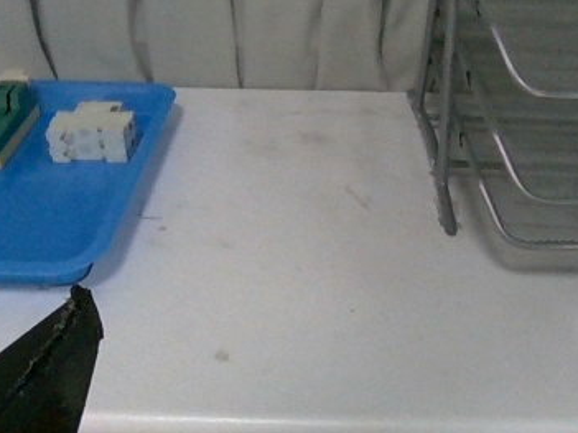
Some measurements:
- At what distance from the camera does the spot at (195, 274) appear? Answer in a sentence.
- It's 50.4 centimetres away.
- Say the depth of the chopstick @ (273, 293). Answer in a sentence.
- I can't answer that: there isn't a chopstick in the photo.
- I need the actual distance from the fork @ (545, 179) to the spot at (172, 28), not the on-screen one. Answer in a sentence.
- The camera can't see the fork from here.
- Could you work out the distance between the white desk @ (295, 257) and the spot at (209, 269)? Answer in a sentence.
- That's roughly 6.7 centimetres.
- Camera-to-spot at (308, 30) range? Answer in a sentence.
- It's about 71.3 centimetres away.
